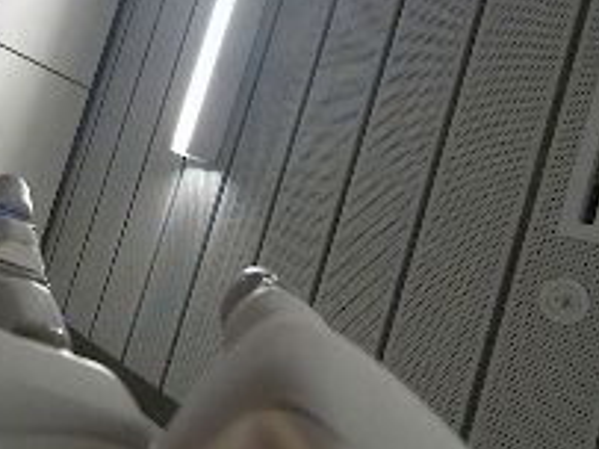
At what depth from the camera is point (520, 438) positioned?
140.6 centimetres

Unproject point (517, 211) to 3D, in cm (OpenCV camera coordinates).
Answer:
(38.5, -3.4, 149.8)

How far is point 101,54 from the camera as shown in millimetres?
2499

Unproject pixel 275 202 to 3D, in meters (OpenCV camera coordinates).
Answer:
(-0.073, -0.057, 1.838)

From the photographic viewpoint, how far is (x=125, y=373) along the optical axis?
6.618 ft

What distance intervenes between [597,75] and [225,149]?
89.5 cm

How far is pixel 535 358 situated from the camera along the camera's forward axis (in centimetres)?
142.4

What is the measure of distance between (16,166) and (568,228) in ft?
5.691

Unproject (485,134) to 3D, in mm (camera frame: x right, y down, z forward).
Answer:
(352, -181, 1569)

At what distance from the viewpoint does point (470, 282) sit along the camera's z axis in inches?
59.63

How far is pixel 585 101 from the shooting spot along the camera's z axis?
58.22 inches

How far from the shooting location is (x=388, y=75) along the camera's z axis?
68.29 inches

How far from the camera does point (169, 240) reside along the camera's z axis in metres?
2.036

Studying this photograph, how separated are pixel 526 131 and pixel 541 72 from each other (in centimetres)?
11.6

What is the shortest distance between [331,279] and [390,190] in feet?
0.763

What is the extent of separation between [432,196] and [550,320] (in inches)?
12.34

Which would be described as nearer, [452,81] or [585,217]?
[585,217]

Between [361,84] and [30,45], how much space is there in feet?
4.104

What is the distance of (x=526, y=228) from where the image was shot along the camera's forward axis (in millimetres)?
1482
